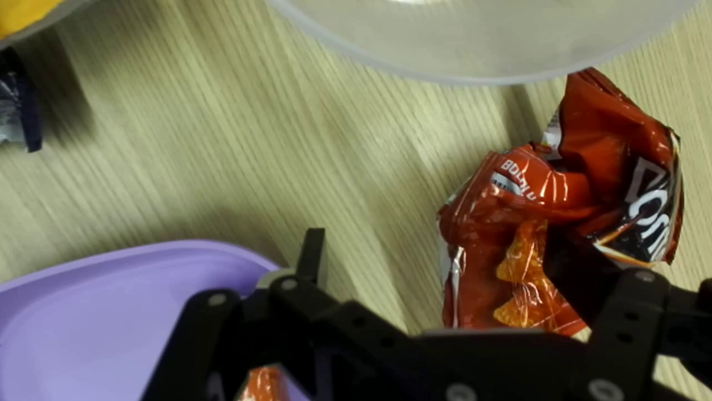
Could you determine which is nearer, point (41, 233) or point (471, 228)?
point (471, 228)

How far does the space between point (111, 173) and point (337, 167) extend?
0.109 meters

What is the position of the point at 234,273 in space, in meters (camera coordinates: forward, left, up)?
(0.202, 0.062, -0.036)

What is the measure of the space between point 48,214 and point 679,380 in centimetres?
37.5

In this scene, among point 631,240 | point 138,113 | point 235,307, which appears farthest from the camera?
point 138,113

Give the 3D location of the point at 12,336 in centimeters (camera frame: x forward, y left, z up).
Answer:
(20.1, 17.0, -6.7)

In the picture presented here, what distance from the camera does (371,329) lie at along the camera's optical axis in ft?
0.295

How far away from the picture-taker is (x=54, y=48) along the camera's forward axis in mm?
184

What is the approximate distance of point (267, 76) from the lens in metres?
0.198

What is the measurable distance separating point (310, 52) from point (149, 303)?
148 mm

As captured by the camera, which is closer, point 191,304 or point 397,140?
point 191,304

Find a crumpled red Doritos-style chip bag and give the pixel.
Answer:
(495, 250)

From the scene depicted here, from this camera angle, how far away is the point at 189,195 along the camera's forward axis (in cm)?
20.3

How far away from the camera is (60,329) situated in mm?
203

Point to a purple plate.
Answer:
(111, 322)

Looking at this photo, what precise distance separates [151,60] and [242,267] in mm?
106

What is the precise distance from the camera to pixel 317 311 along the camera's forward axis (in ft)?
0.327

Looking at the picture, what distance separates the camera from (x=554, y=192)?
16.6 centimetres

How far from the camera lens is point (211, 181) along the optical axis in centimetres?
20.3
